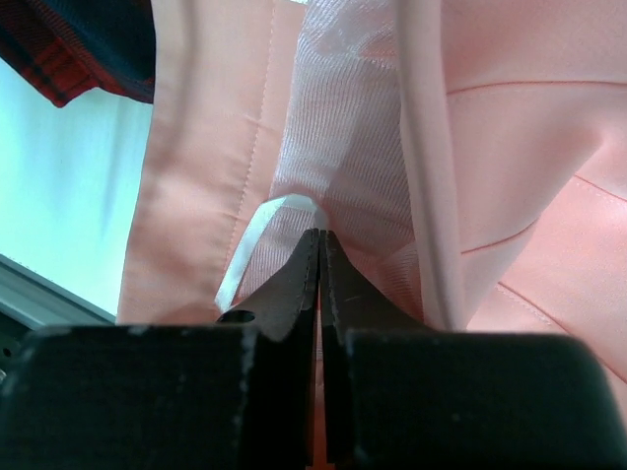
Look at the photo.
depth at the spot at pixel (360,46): 5.3 in
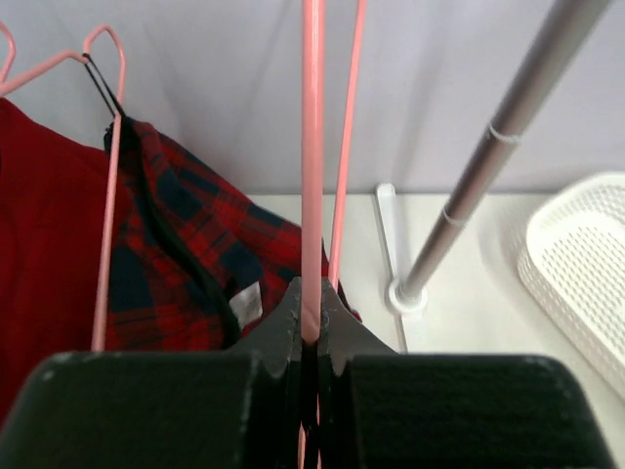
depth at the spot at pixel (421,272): 16.7 in
